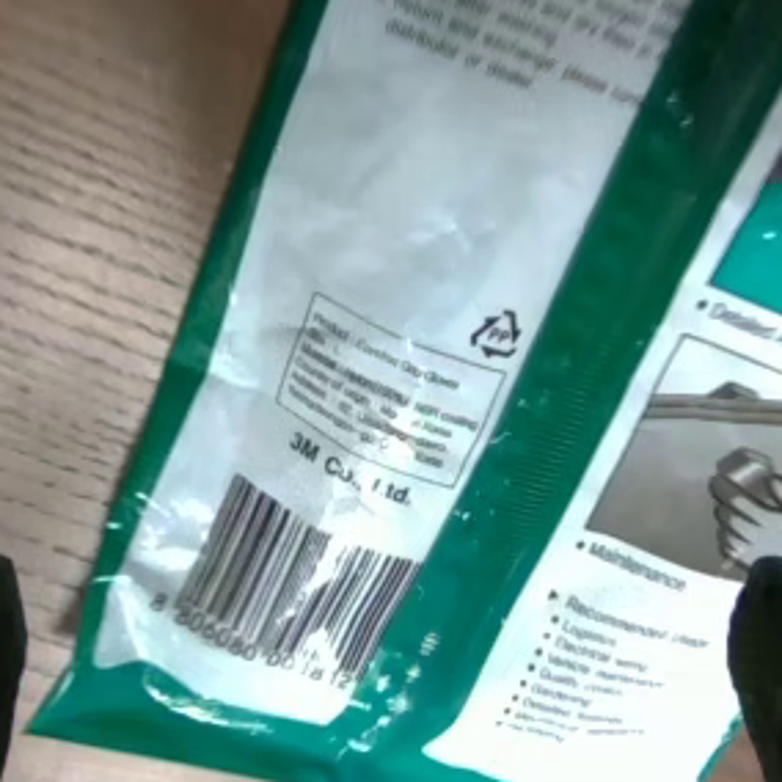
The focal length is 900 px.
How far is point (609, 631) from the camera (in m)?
0.168
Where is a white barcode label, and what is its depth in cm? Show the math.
Pixel: (293, 590)
Edge pixels: (205, 544), (381, 630)
Span in the image = sqrt((381 - 205)^2 + (630 - 544)^2) = 196 px
True span ≈ 3.5 cm
Distance = focal length * true span / span in the image = 900 * 3.5 / 196 = 16.1 cm
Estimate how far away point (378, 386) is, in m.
0.147
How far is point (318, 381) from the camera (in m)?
0.148
